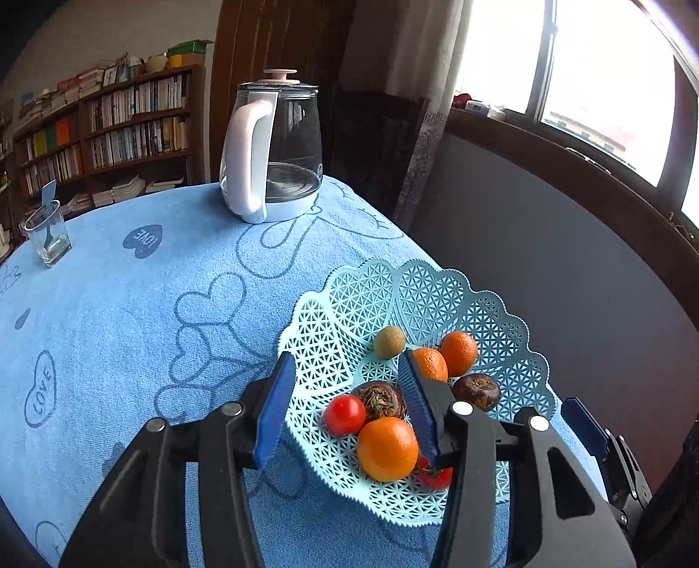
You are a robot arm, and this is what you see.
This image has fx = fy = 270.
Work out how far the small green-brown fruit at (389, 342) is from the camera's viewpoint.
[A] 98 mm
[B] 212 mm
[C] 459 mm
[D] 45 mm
B
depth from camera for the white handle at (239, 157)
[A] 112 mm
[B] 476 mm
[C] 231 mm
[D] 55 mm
C
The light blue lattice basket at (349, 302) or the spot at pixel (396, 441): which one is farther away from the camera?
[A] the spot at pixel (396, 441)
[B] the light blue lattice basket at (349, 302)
B
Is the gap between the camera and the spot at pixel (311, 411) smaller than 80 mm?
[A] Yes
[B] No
B
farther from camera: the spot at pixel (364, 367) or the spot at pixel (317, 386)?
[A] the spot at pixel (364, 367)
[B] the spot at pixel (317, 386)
A
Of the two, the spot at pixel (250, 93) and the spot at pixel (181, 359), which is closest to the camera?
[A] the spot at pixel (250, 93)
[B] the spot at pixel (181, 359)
B
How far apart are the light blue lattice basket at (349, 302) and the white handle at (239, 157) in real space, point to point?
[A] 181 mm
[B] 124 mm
A
